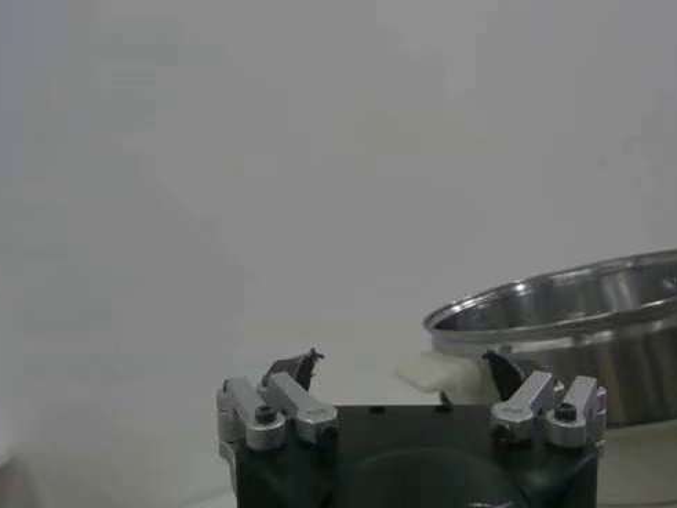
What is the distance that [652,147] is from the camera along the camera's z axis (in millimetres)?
852

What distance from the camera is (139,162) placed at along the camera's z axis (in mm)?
690

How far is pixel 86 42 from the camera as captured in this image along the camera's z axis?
683mm

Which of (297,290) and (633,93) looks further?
(633,93)

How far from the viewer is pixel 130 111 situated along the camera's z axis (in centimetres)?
69.2

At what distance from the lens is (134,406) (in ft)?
2.227

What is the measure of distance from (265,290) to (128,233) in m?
0.211

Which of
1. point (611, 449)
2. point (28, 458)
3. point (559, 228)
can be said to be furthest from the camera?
point (559, 228)

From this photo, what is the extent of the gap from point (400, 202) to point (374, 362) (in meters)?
0.269

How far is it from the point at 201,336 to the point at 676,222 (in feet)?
3.007

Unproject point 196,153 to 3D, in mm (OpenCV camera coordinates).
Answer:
(-213, -151, 707)

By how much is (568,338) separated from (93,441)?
665mm

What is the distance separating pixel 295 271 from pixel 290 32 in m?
0.386

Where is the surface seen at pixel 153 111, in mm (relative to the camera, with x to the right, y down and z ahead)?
(-272, -211, 698)

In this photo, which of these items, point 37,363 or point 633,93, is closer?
point 37,363

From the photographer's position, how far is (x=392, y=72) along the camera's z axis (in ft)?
2.527

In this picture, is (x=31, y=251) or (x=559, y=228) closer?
(x=31, y=251)

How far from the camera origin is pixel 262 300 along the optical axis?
2.355 ft

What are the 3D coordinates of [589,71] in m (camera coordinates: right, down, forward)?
(0.487, -0.354, 0.836)

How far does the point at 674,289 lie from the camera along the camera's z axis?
0.419 metres

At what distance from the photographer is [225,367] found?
705 millimetres

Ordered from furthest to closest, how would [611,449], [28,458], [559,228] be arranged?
[559,228], [28,458], [611,449]

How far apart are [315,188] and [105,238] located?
31.3cm
